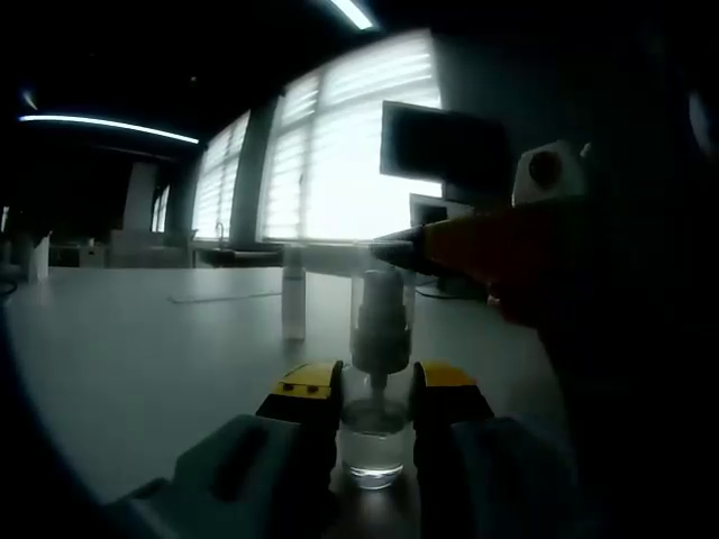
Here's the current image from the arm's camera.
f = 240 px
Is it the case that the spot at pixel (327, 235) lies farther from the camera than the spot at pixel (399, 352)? Yes.
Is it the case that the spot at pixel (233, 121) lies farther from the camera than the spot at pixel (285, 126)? Yes.
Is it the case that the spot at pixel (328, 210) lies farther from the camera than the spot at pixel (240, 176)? No.
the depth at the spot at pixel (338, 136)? I'd say 1.68 meters.
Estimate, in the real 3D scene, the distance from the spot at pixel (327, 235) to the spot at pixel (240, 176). Roughly 1.55 meters.
